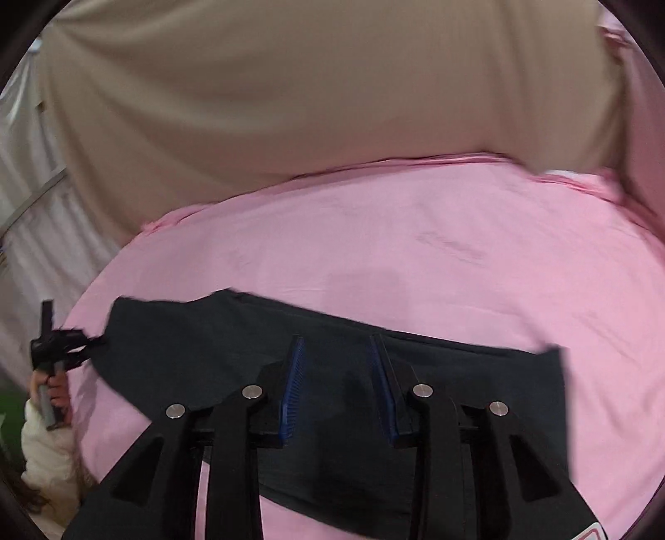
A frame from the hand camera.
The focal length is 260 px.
Of the spot at (271, 73) and the pants near (233, 345), which is a longer way from the camera?
the spot at (271, 73)
Of the sheet near (416, 241) and the spot at (289, 497), which is a longer way from the camera?
the sheet near (416, 241)
Of the spot at (407, 354) and the spot at (321, 237), which is a longer way from the camera?
the spot at (321, 237)
Of the spot at (426, 176) and the spot at (472, 340), which is a longer way from the camera?
the spot at (426, 176)
